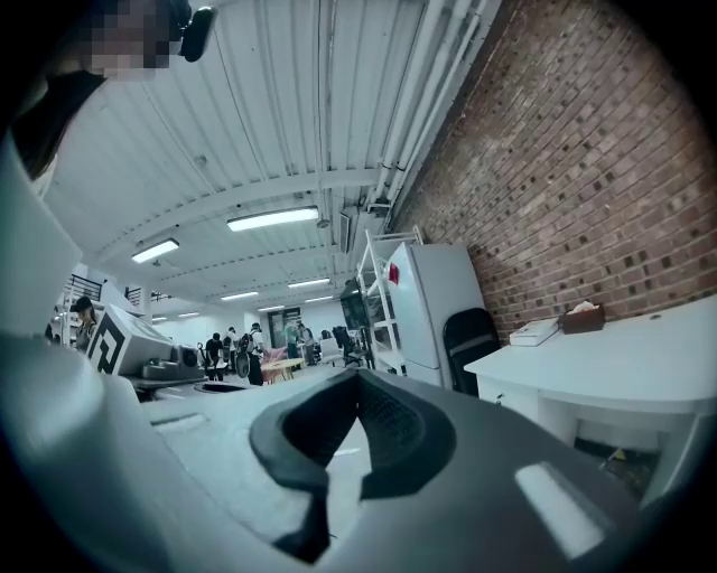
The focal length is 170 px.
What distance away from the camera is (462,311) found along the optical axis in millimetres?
1029

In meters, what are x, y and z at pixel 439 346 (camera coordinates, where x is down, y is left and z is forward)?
(0.389, -0.510, 0.985)

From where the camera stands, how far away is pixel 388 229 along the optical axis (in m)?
2.949

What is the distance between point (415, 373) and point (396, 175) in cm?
202.2

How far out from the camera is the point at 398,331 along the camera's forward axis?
1505 millimetres

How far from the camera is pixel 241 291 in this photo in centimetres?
415.1

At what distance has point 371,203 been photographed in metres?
2.220

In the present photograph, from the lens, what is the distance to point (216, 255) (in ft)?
9.980

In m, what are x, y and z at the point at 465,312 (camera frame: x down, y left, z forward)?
(0.186, -0.713, 1.026)

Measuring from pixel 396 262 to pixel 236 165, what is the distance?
212.9 centimetres

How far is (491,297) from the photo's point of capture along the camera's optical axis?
3.679ft

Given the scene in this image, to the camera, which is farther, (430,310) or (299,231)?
(299,231)

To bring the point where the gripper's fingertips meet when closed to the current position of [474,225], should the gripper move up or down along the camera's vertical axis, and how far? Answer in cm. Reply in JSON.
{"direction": "up", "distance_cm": 53.3}

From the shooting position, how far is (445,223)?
1.515 metres

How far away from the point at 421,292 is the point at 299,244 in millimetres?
3134

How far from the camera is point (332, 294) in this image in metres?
4.539

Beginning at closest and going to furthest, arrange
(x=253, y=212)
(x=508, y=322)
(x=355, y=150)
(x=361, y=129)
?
(x=508, y=322)
(x=361, y=129)
(x=355, y=150)
(x=253, y=212)

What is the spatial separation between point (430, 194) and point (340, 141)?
3.840 feet

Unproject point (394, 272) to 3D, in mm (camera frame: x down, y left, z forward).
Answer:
(-99, -281, 1318)

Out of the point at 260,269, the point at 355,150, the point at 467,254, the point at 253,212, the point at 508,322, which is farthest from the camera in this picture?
the point at 260,269

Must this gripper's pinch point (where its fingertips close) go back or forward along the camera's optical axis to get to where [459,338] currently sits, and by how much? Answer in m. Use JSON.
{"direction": "forward", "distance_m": 0.862}

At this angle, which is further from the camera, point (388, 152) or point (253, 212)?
point (253, 212)

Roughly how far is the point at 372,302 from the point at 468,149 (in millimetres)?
2236

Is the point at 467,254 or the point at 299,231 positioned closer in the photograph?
the point at 467,254

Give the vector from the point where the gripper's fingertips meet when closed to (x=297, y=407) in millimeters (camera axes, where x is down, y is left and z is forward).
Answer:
(0, 19, -46)

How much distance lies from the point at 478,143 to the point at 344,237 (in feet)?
8.082

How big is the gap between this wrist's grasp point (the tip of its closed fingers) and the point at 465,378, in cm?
114.5
